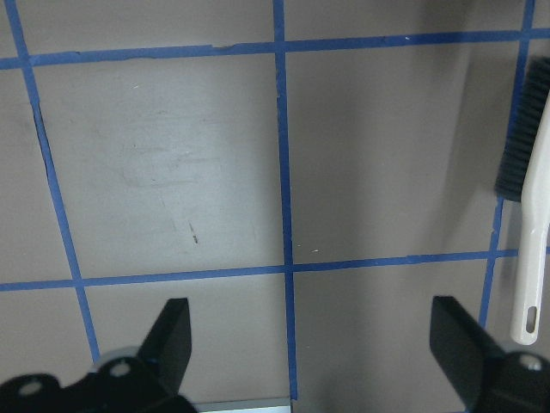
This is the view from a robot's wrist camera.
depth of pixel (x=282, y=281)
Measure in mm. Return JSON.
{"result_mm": 469}
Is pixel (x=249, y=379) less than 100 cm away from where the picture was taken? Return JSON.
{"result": true}
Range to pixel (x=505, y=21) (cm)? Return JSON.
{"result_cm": 38.5}
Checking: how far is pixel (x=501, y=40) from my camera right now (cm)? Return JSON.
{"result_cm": 39.1}
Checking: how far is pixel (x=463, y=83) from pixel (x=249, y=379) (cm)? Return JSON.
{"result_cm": 42.5}
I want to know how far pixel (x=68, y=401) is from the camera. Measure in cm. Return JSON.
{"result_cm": 9.5}
